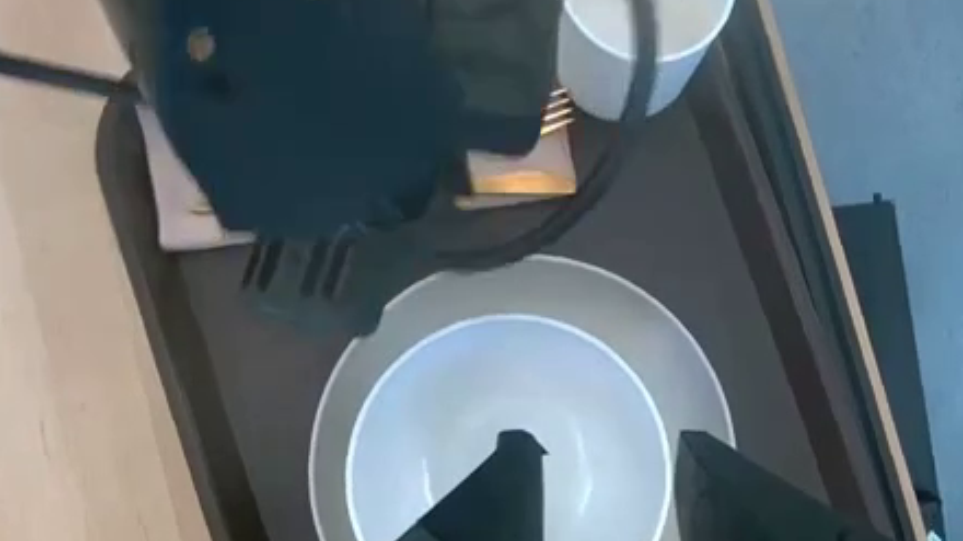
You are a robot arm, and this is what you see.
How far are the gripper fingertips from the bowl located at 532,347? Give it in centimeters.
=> 24 cm.
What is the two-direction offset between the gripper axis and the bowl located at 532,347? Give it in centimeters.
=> Left by 1 cm / down by 6 cm.
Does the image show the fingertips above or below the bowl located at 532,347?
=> Below.
